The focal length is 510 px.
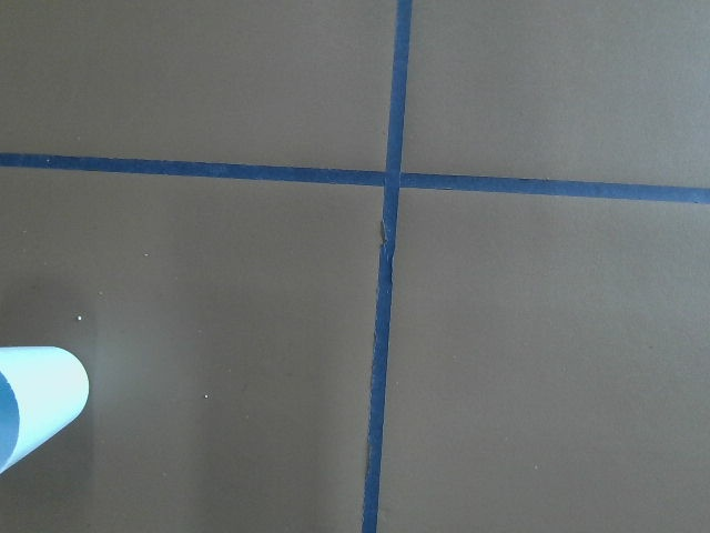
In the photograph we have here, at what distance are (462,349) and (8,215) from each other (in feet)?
1.10

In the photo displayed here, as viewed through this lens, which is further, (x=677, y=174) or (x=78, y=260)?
(x=78, y=260)

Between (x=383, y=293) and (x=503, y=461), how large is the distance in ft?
0.46

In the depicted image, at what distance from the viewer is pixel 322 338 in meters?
0.35

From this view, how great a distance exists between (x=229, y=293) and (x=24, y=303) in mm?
149

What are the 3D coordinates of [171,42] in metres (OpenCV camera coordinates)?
(-0.129, -0.155, 0.358)

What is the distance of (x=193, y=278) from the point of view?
35.8 cm

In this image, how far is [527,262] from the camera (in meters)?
0.34

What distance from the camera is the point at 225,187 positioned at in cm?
35.7

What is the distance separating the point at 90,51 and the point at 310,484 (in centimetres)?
34.0

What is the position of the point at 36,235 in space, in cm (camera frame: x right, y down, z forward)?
(-22.8, -2.1, 36.5)

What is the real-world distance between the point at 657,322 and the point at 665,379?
0.04 m

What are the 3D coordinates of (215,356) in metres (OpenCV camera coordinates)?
(-0.098, 0.064, 0.358)

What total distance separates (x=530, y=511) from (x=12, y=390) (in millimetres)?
328

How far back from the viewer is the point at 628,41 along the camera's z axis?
0.34 m

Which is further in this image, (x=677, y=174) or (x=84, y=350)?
(x=84, y=350)

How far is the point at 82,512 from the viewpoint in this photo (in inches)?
14.31

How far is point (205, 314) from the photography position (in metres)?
0.36

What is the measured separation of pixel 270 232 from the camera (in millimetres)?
355

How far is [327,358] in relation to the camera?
0.35 meters
